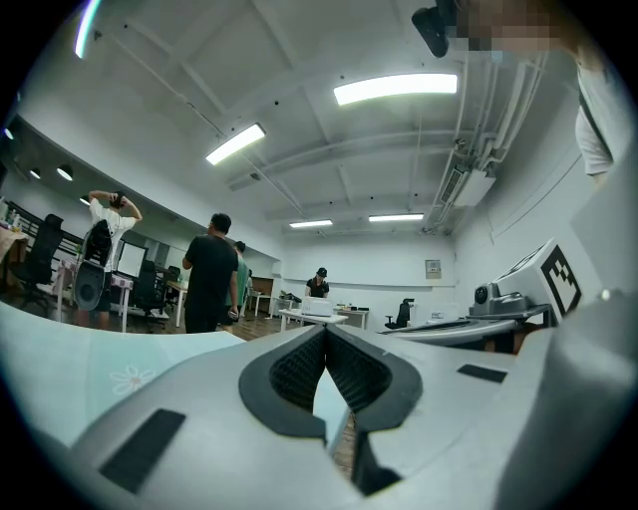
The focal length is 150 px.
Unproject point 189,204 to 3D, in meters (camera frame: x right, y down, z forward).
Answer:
(-2.853, -1.055, 2.591)

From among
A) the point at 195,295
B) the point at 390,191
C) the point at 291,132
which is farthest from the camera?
the point at 390,191

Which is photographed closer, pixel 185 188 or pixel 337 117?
pixel 337 117

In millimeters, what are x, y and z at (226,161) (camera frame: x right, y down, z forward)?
(-2141, -2082, 2797)

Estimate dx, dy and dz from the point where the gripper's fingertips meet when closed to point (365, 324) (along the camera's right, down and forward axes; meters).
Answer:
(1.260, 1.985, 3.858)

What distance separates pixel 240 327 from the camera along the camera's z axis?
3.01 metres

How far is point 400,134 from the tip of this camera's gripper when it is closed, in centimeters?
273.6

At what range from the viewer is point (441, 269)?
3636 mm

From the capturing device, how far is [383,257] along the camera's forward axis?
4295mm

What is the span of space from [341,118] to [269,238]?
409.4cm

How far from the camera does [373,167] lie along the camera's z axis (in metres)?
2.67

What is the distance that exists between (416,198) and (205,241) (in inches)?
159.52

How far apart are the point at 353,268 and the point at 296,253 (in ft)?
6.83

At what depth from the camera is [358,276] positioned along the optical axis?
174.27 inches

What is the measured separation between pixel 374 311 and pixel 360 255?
1714mm

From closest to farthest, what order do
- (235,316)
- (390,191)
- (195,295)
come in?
(195,295) < (235,316) < (390,191)

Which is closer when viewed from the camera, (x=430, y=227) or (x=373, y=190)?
(x=373, y=190)

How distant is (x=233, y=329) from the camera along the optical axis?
277.6 centimetres

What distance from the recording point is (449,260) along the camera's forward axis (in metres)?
3.60

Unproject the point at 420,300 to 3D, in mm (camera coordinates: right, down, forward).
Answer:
(2780, 1331, 3673)

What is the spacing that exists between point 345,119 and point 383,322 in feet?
15.50

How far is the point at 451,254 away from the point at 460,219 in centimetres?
108.5

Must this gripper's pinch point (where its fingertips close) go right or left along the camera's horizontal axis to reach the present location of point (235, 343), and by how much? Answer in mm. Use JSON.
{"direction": "left", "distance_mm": 448}

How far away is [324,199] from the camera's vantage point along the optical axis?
12.626 ft

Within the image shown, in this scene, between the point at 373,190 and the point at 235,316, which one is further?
the point at 373,190

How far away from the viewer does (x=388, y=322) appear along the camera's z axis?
380.2cm

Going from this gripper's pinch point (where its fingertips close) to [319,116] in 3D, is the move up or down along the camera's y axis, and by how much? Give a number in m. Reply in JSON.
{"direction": "up", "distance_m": 2.170}
